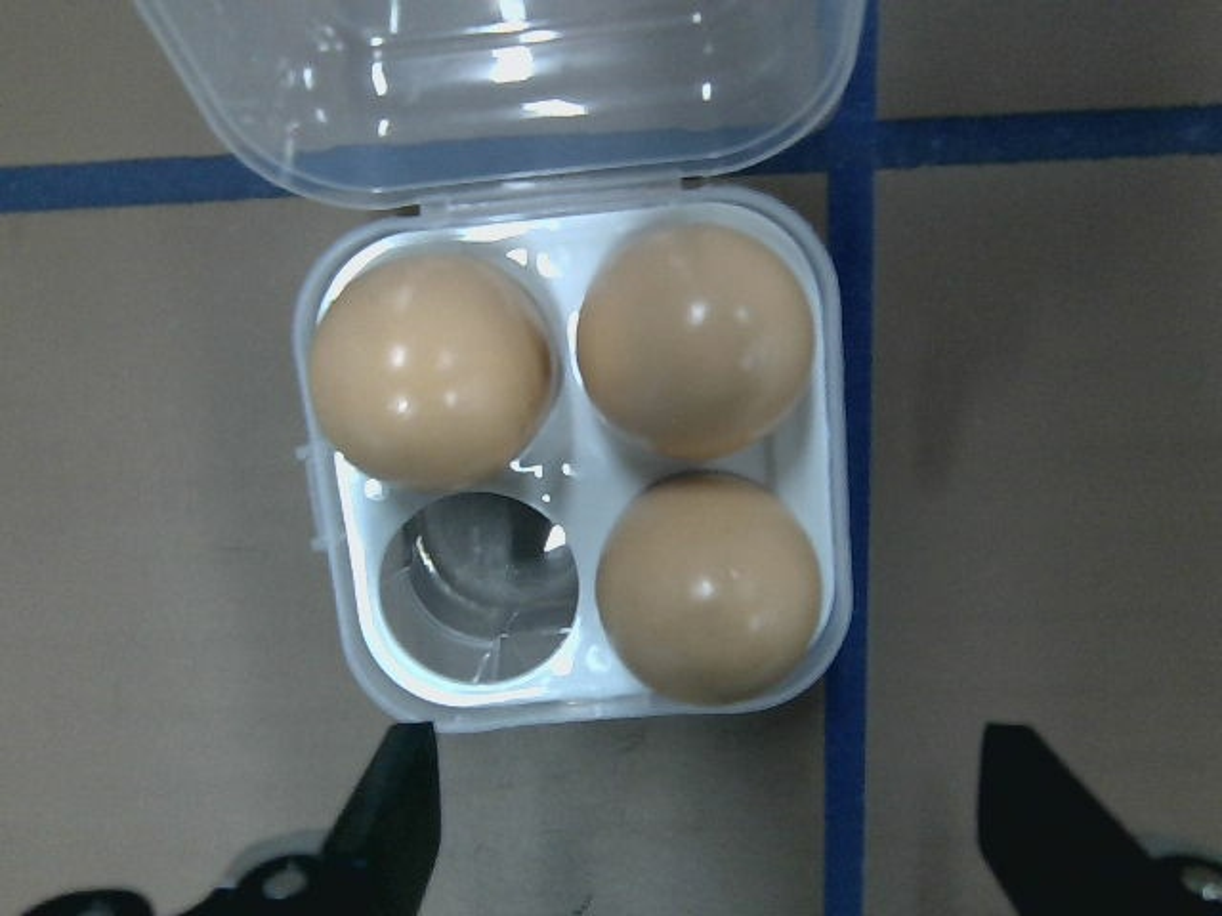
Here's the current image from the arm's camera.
the move from the egg tray @ (579, 472) to the brown egg @ (711, 592) in camera left/right, up/down, forward/back?

Right: 2.3 cm, down: 2.0 cm, back: 2.1 cm.

From this view, does the brown egg appear narrower than 6 cm?

Yes.

